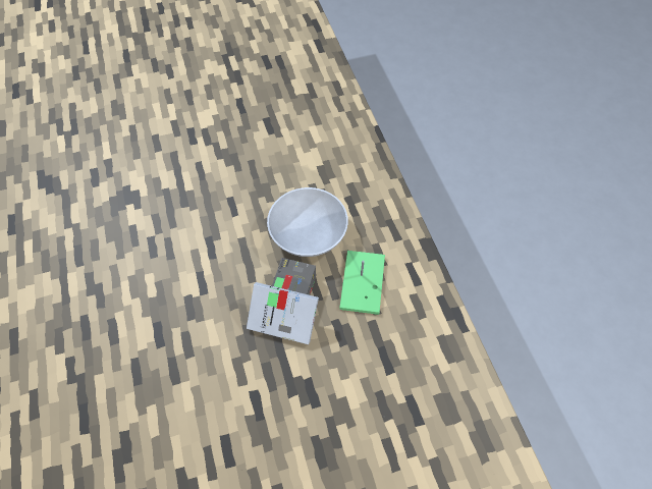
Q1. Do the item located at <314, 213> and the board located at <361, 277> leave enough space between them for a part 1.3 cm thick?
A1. yes

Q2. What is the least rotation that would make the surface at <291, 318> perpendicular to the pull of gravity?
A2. 43°

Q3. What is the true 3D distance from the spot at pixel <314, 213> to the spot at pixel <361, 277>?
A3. 15.8 cm

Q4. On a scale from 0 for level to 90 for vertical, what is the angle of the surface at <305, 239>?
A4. 0°

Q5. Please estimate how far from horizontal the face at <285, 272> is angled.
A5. 0°

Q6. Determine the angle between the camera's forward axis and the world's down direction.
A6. 31°

